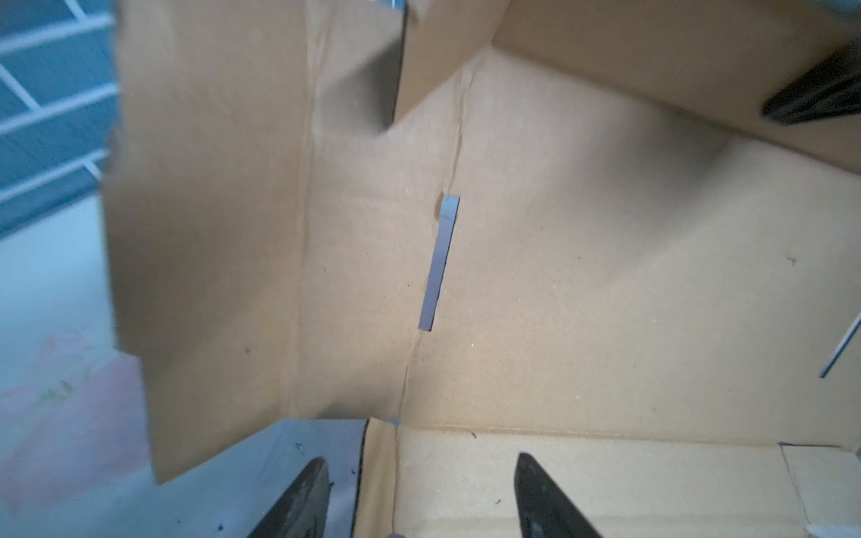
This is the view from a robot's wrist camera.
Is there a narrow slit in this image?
yep
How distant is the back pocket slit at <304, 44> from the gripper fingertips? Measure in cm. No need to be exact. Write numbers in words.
not in this picture
